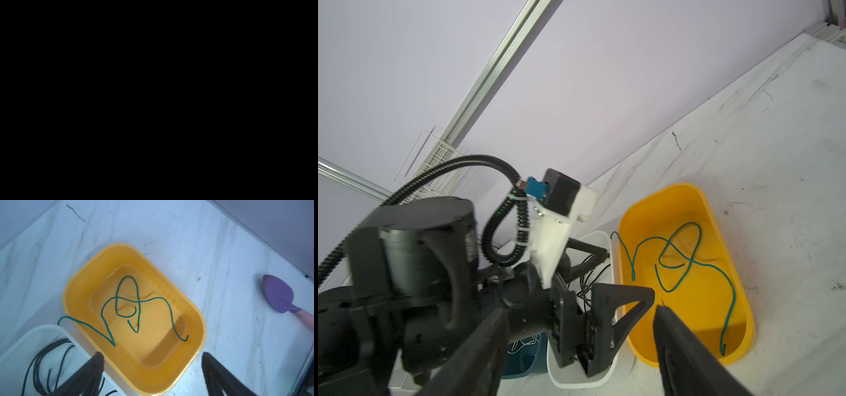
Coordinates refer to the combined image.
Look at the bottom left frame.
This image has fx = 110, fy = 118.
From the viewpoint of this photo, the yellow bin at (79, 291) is 8.5 inches away.
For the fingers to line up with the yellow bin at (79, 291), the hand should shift 5.6 inches left.
